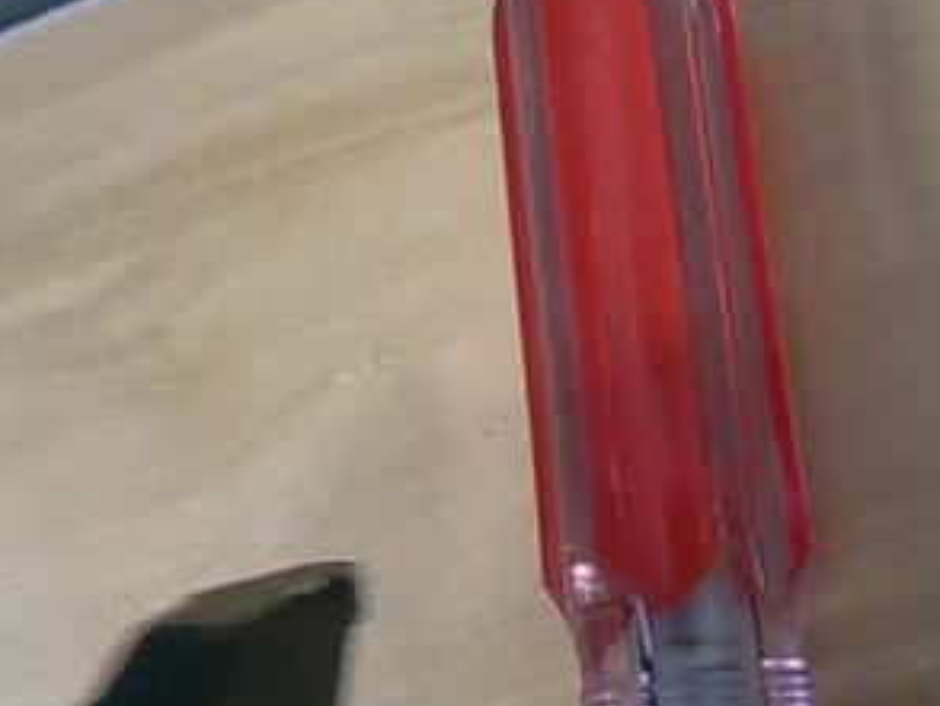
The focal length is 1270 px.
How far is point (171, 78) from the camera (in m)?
0.155
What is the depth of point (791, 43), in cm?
13.6
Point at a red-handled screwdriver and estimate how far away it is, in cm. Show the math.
Location: (647, 368)
Edges: (543, 586), (806, 552)
Size in pixels = √((806 - 543)² + (586 - 552)²) = 265 px
Real size ≈ 2.3 cm
Distance = focal length · real size / size in pixels = 1270 · 2.3 / 265 = 11.0 cm
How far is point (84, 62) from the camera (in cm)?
15.9
